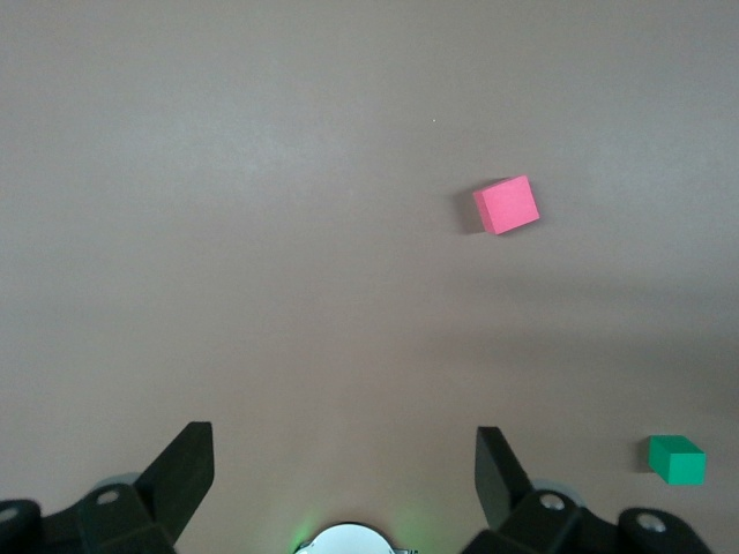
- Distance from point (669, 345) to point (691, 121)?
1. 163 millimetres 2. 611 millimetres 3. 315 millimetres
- 3
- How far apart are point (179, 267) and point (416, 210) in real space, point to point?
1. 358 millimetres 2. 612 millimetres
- 1
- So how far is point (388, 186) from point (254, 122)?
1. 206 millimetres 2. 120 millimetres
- 1
